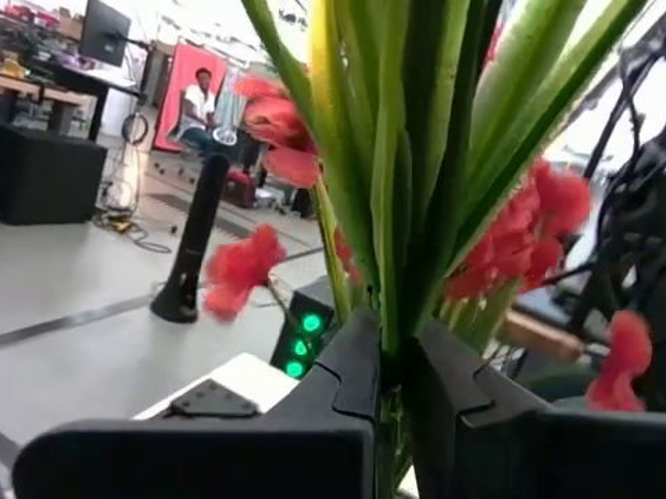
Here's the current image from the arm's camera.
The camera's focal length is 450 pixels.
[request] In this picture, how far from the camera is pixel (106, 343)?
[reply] 6.5 feet
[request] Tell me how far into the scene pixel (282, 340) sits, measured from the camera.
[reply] 6.6 feet
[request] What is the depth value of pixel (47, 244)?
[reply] 8.9 feet
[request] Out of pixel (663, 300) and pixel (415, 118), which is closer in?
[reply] pixel (415, 118)
